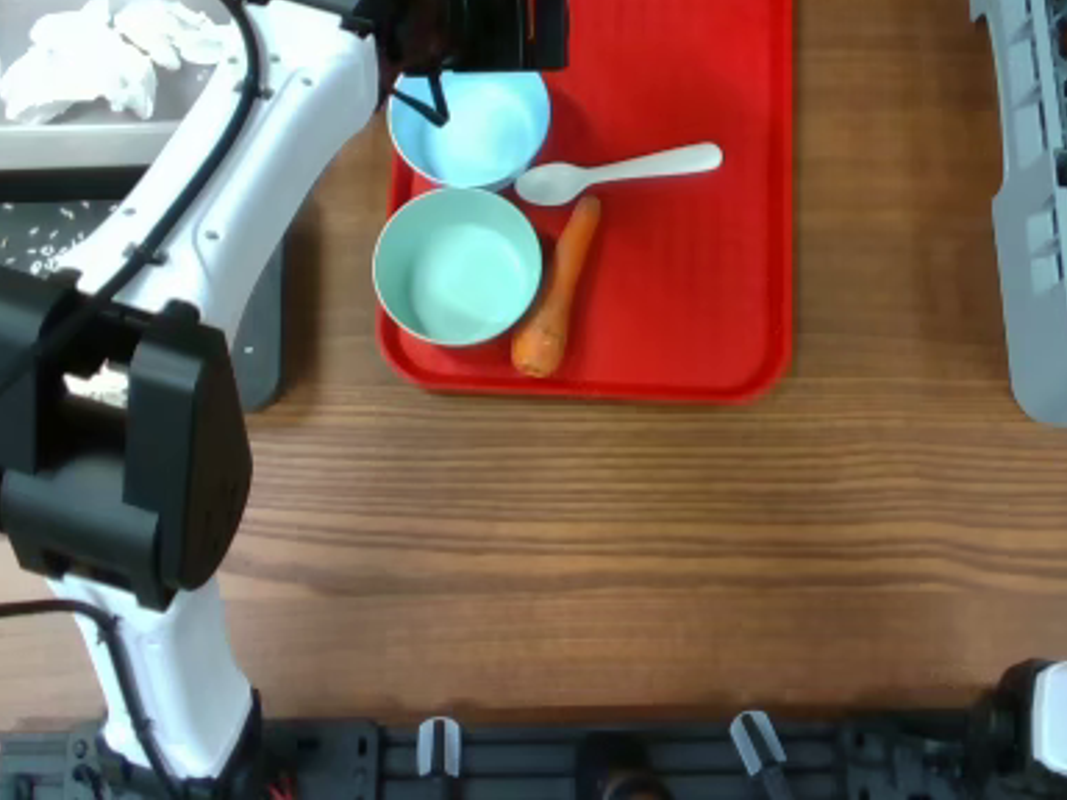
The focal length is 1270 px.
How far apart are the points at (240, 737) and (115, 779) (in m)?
0.07
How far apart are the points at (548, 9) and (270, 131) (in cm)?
28.4
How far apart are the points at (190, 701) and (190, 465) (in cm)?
20.8
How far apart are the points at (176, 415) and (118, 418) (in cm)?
6.6
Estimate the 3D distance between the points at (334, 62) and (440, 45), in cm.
16.4
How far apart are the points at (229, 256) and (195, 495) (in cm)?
9.2
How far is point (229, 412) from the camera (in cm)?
48.6
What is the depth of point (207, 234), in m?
0.49
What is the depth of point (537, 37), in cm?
76.9
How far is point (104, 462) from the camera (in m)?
0.49
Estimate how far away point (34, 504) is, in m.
0.49
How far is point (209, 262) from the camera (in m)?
0.48
